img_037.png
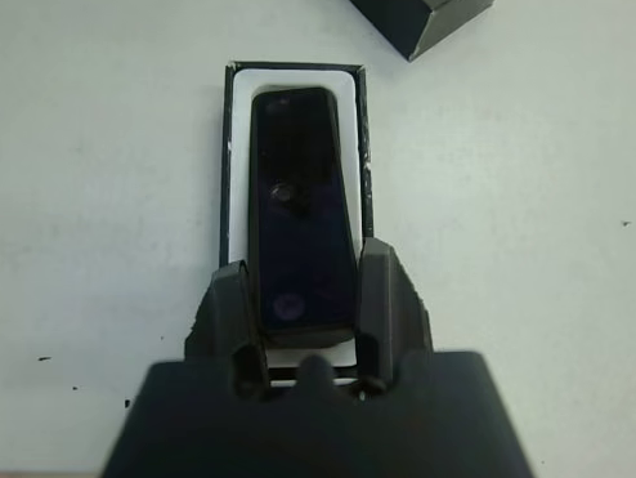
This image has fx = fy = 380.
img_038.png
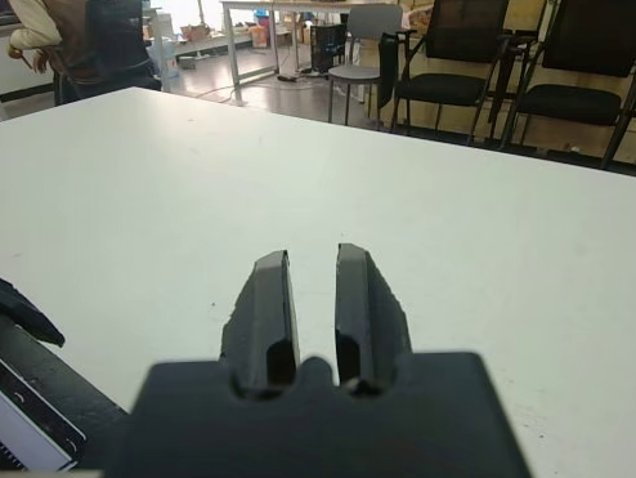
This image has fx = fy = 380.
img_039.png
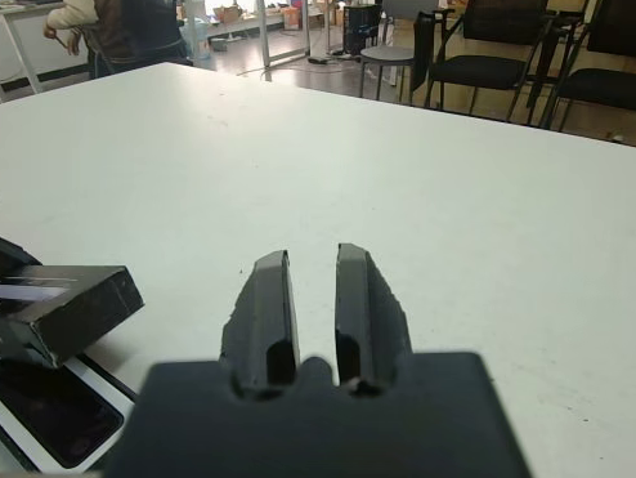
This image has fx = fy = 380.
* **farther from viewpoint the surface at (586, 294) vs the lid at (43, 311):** the surface at (586, 294)
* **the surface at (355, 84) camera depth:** 309.8 cm
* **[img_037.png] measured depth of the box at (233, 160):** 12.4 cm
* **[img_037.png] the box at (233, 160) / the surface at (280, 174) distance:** 1.7 cm
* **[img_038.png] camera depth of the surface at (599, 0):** 186.7 cm
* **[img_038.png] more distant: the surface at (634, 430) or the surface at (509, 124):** the surface at (509, 124)
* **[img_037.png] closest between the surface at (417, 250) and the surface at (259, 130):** the surface at (259, 130)
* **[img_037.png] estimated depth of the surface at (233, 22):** 16.2 cm
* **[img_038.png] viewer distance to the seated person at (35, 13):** 169.1 cm
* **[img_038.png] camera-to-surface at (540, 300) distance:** 29.3 cm
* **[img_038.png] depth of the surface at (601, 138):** 210.4 cm
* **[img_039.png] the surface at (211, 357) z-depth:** 22.2 cm
